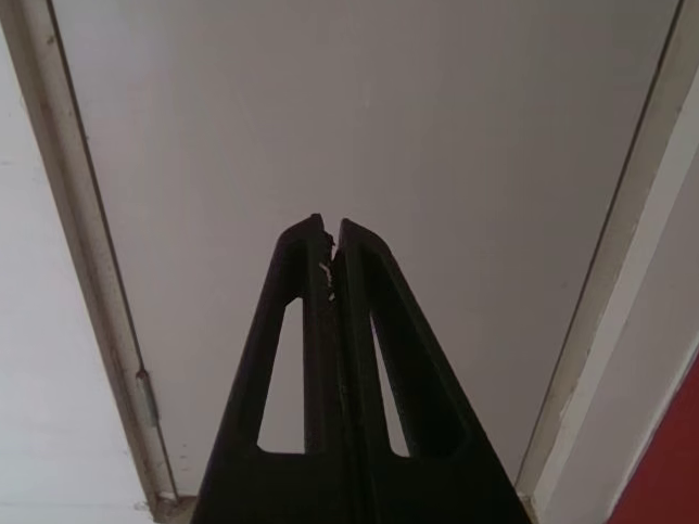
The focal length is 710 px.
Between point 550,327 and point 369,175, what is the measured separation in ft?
1.461

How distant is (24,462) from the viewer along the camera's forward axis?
4.279 feet

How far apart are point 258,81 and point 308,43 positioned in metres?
0.078

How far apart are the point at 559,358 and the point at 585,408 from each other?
0.376 feet

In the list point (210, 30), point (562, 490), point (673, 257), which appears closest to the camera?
point (210, 30)

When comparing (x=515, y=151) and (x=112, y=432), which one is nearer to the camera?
(x=515, y=151)

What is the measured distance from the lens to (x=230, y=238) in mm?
1019

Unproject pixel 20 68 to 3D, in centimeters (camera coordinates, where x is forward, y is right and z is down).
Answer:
(78.7, -38.5, -22.7)

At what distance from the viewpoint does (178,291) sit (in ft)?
3.557

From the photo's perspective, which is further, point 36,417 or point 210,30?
point 36,417

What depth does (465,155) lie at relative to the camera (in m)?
0.952

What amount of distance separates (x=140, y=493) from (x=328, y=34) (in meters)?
1.006

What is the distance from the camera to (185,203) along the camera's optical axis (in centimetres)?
97.3

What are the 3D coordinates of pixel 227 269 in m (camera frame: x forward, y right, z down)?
(1.061, -0.187, 0.012)

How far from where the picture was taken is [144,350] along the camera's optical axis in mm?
1174

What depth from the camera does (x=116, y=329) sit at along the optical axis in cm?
113.6

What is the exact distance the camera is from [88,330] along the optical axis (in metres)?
1.071

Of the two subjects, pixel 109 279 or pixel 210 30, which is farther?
pixel 109 279

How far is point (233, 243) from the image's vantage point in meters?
1.026

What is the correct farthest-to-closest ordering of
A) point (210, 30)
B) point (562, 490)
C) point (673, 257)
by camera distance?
point (562, 490), point (673, 257), point (210, 30)

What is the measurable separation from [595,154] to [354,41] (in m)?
0.363

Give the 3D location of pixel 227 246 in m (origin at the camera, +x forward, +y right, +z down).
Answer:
(1.032, -0.182, -0.022)

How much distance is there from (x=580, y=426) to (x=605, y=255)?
15.41 inches
